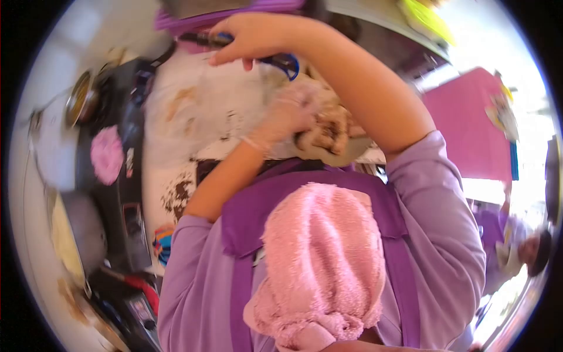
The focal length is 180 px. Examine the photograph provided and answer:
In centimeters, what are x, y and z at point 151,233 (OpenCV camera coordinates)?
(-47.3, 18.6, 49.1)

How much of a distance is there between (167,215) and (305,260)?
53.7 cm

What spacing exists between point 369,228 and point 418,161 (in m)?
0.117

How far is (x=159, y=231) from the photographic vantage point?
444 millimetres

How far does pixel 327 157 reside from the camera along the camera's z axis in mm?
450

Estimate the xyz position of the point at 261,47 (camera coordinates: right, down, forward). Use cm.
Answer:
(-2.4, -13.4, 14.4)

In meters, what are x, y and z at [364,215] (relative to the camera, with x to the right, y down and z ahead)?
(0.069, 0.030, 0.143)

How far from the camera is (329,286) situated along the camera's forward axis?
0.105 meters

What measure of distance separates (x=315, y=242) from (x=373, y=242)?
0.049 m

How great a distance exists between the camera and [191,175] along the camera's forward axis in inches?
18.64

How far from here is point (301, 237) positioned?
113 mm

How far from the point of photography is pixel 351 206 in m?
0.149

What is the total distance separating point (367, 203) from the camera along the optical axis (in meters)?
0.176

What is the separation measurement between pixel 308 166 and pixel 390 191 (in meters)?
0.180

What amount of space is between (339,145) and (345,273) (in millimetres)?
391

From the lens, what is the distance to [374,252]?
0.119 m

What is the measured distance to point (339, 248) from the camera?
4.71 inches
